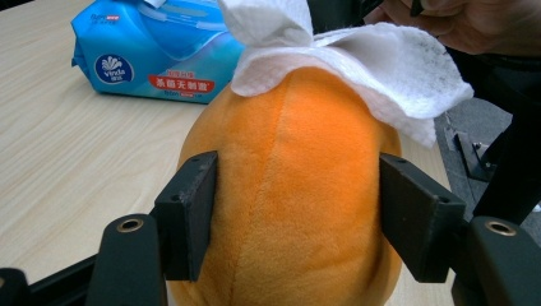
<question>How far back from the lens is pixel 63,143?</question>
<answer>22.7 centimeters</answer>
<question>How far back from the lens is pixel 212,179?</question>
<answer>8.1 centimeters</answer>
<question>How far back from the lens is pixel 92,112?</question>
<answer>25.6 centimeters</answer>
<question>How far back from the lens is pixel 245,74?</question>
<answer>9.0 centimeters</answer>
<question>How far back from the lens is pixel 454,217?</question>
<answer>6.3 centimeters</answer>
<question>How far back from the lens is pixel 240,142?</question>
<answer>8.2 centimeters</answer>
